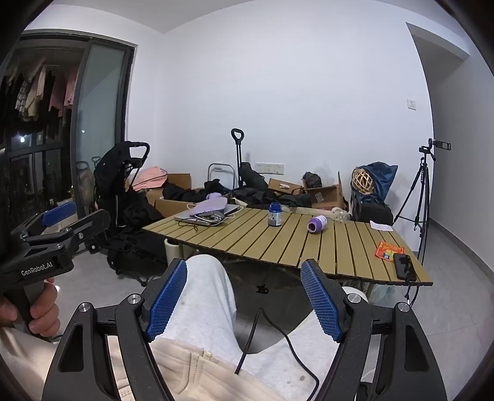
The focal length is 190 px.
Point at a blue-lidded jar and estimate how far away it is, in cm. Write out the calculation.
Location: (275, 215)
Edge pixels: (274, 226), (275, 202)
Size in the image = sqrt((275 - 274)^2 + (226 - 202)^2) = 24 px
Physical size ≈ 10.7 cm
Depth = focal length * physical size / size in the image = 190 * 10.7 / 24 = 84.7 cm
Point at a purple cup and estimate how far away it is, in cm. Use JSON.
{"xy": [317, 223], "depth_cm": 73.0}
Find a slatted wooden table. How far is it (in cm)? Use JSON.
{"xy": [309, 247], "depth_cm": 64.1}
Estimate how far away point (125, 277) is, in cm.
115.5
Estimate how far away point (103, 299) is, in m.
0.895
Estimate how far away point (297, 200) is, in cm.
104.6
